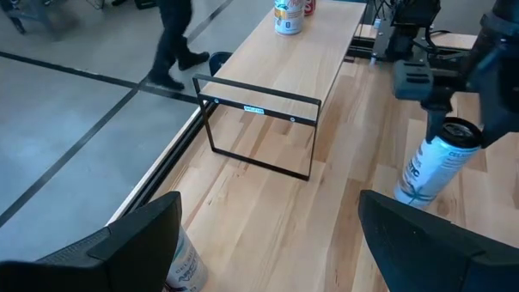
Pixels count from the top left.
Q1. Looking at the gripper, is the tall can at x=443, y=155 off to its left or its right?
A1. right

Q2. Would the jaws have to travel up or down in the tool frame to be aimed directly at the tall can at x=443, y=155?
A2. down

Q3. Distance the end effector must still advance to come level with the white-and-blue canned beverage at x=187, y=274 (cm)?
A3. roughly 18.1 cm

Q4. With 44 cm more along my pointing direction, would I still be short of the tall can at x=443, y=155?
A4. no

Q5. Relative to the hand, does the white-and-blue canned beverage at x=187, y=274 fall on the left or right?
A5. left

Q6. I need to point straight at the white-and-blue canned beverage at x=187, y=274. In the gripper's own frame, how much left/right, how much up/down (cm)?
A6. 8.4 cm to the left and 20.3 cm down

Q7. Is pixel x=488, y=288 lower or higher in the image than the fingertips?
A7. lower

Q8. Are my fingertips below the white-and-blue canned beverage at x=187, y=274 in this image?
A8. no

